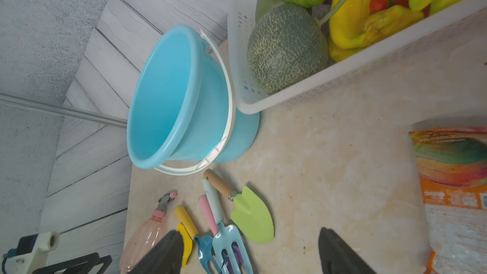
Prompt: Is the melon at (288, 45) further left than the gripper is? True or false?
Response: false

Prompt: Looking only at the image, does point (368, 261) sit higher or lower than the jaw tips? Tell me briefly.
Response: In the image, point (368, 261) appears lower than the jaw tips.

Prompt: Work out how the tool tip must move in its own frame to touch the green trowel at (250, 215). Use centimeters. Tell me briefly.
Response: Move the gripper 0.4cm left, 19.6cm down and 17.4cm forward.

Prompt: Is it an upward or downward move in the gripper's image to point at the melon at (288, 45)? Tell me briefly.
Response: Up, in the image.

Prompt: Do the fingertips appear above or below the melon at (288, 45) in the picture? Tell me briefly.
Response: The fingertips appear below the melon at (288, 45) in the picture.

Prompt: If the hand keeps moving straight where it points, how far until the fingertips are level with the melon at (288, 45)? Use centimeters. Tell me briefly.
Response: That'd be 17.8cm.

